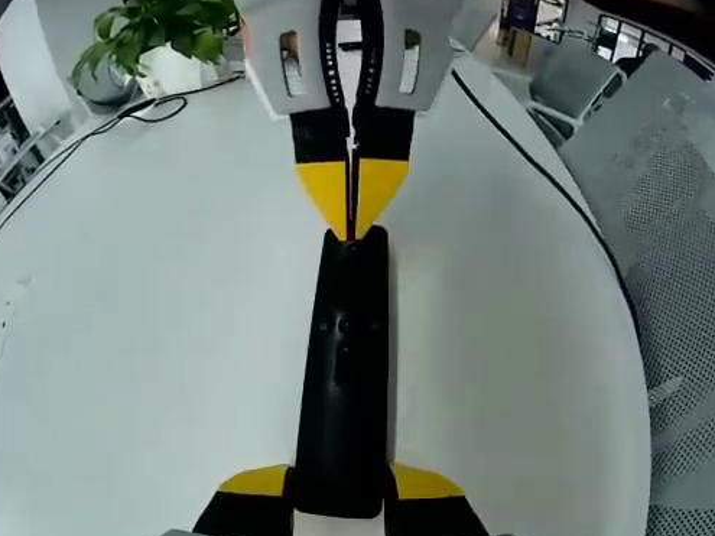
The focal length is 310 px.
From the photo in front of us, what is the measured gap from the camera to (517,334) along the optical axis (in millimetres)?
152

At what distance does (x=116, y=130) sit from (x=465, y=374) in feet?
2.211

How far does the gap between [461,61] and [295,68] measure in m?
0.594

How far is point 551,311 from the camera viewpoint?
0.527 ft

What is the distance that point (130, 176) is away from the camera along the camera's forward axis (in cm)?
27.8

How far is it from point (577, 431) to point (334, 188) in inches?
6.90

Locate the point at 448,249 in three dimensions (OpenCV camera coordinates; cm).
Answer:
(5.8, -1.3, 18.9)

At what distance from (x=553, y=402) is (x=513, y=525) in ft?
0.224

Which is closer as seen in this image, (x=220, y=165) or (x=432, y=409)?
(x=432, y=409)

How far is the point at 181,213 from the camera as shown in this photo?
22.2 centimetres

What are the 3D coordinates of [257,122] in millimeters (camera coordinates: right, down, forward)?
(-112, -173, 314)

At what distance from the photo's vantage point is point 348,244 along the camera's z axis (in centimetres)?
16.5

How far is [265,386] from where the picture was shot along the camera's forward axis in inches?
5.45

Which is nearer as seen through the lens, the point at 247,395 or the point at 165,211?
the point at 247,395

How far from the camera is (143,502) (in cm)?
9.5

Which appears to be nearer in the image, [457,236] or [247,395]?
[247,395]

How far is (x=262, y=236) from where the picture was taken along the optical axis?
0.199 meters

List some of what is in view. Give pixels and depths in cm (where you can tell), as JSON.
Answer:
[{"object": "white desk", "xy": [126, 348], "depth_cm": 15.0}, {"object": "grey mesh office chair", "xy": [695, 275]}, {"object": "black cable", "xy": [133, 113]}, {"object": "potted green plant", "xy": [161, 23]}, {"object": "remote control", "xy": [348, 377], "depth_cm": 12.6}]
